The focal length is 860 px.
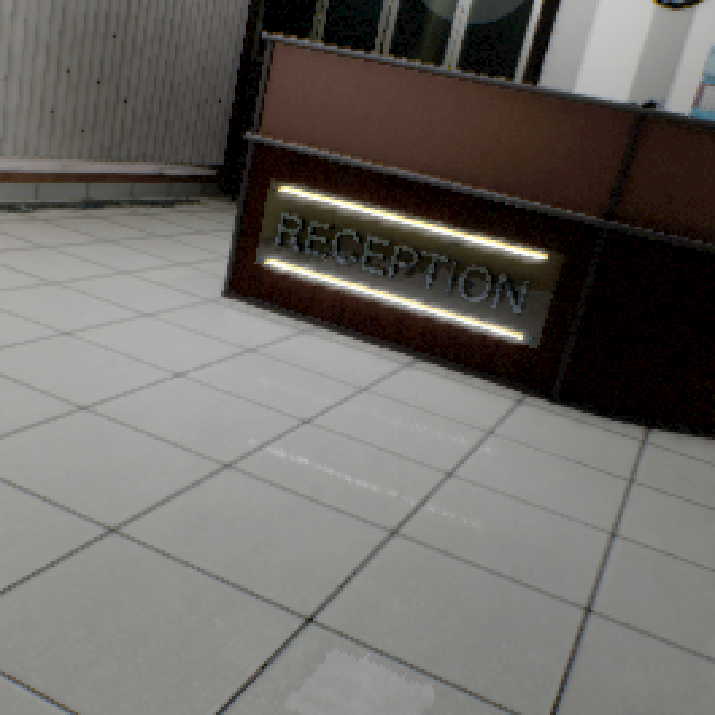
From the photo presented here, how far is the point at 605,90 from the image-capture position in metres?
6.52

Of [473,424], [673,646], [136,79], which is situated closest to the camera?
[673,646]

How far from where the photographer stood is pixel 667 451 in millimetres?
3352

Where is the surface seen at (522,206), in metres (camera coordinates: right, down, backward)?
(0.64, -0.59, -3.46)

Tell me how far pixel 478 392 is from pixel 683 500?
3.12ft

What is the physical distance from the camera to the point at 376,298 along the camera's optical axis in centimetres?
383

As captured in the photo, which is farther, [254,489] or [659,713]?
[254,489]

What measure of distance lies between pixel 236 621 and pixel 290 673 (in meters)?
0.17

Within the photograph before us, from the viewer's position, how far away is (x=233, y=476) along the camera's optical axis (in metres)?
2.31

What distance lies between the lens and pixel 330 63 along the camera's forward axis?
3728 millimetres

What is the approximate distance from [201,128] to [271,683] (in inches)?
233

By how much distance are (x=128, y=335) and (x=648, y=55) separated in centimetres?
477

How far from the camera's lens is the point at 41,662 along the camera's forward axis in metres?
1.45

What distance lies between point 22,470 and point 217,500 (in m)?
0.48

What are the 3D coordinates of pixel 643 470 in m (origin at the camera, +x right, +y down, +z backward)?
(1.01, 0.40, -3.08)

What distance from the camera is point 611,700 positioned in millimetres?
1721

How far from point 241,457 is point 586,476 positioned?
47.1 inches

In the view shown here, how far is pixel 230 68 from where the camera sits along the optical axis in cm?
698

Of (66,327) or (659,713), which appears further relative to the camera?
(66,327)

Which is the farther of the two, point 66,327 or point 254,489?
point 66,327

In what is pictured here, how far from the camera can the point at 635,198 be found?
11.1ft

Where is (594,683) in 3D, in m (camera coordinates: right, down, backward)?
(0.48, 0.67, -1.76)

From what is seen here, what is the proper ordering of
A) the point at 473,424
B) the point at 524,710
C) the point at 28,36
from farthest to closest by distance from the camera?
the point at 28,36 > the point at 473,424 > the point at 524,710
